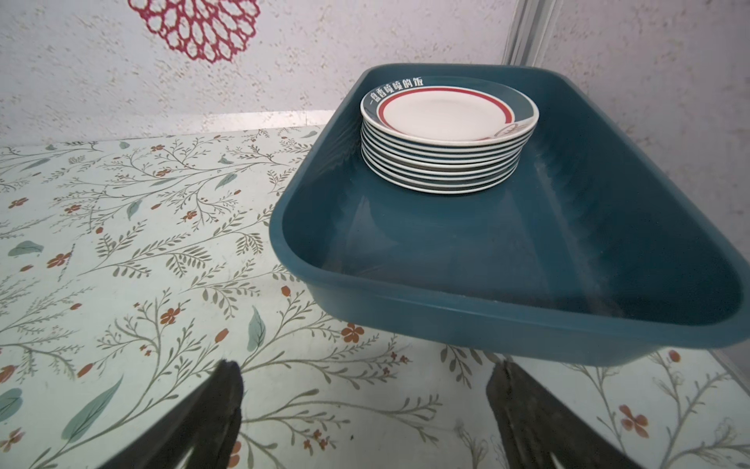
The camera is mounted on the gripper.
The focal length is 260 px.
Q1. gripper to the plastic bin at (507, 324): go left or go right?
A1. right

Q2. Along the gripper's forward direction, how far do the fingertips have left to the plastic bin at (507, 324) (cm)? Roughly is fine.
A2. 2 centimetres

